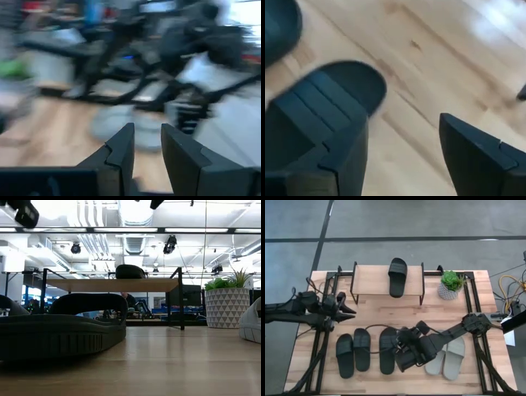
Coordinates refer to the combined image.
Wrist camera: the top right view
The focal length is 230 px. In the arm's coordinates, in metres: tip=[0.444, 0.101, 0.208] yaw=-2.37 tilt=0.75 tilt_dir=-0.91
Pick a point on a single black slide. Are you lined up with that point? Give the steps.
Single black slide: pixel (304, 133)
Going straight down, the gripper lands at: (378, 157)
Offset right in the picture ≈ -0.088 m
Offset up in the picture ≈ 0.021 m
Picture right, in the arm's axes = (cos(yaw), sin(yaw)) = (cos(-2.37), sin(-2.37)) = (-0.717, -0.697)
Picture up, in the arm's axes = (-sin(yaw), cos(yaw)) = (0.697, -0.717)
Move = offset right · picture right + offset up · picture up = -0.088 · (-0.717, -0.697) + 0.021 · (0.697, -0.717) = (0.078, 0.046) m
New position = tip + move = (0.444, 0.101) + (0.078, 0.046) = (0.522, 0.147) m
Length of the move = √(0.078² + 0.046²) = 0.091 m
Lined up (within 0.02 m)? 0.091 ≥ 0.02, so no
